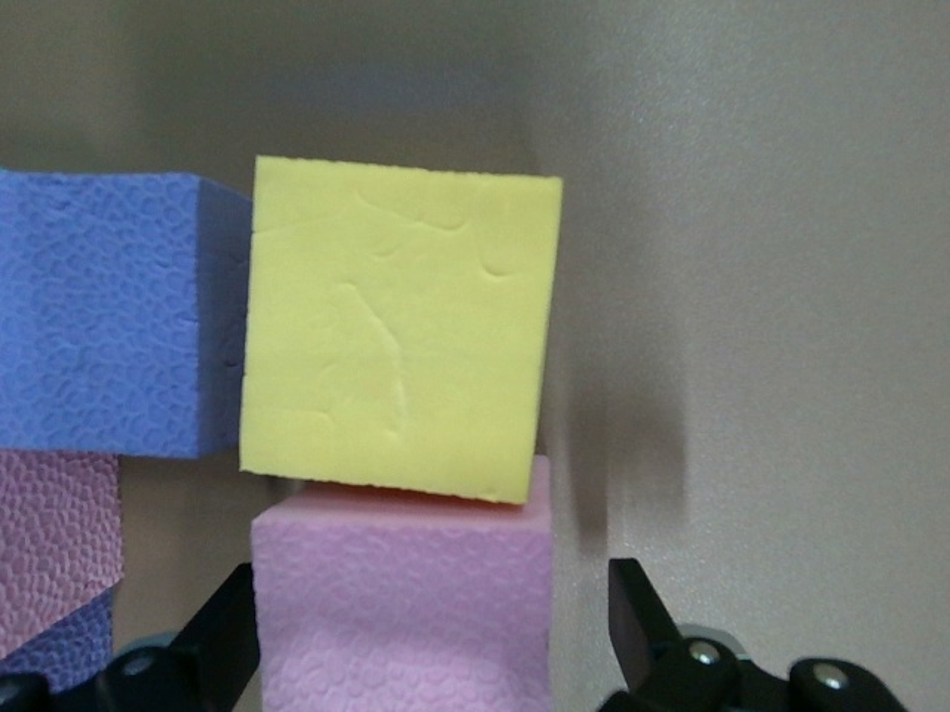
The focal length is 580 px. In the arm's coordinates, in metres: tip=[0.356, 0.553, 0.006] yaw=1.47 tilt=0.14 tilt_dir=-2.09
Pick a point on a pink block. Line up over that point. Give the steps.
Pink block: at (400, 601)
Where the gripper would land: (440, 567)
Gap right in the picture ≈ 0.002 m
Gap up in the picture ≈ 0.014 m, after correcting for the viewing angle (in raw pixels, the point is below the landing spot)
Picture right, in the arm's axes = (cos(yaw), sin(yaw)) = (cos(1.47), sin(1.47)) = (0.101, 0.995)
Picture up, in the arm's axes = (-sin(yaw), cos(yaw)) = (-0.995, 0.101)
Move = gap right × picture right + gap up × picture up = 0.002 × (0.101, 0.995) + 0.014 × (-0.995, 0.101) = (-0.014, 0.003) m
New position = tip + move = (0.356, 0.553) + (-0.014, 0.003) = (0.342, 0.556) m
Distance to move = √((-0.014)² + 0.003²) = 0.014 m
Lined up to begin with (within 0.02 m)? 0.014 < 0.02, so yes
